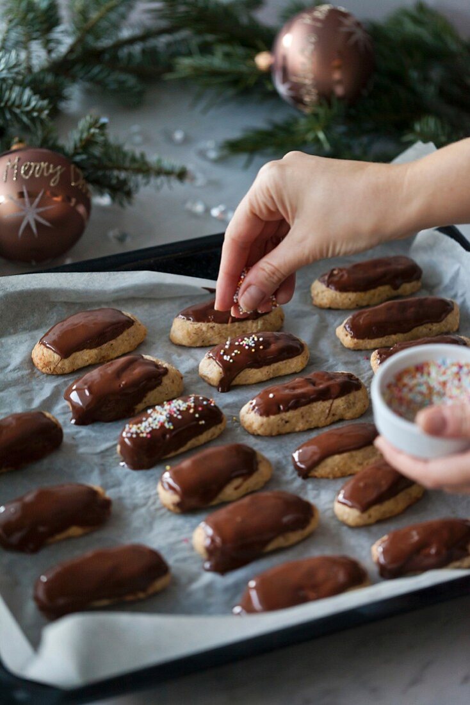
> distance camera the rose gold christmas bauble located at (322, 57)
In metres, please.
approx. 0.87m
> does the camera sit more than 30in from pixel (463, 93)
yep
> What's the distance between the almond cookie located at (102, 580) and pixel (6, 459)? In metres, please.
approx. 0.10m
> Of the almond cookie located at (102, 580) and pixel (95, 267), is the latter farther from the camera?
yep
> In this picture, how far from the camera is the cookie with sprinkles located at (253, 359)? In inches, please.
approx. 29in
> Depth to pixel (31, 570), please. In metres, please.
approx. 0.63m
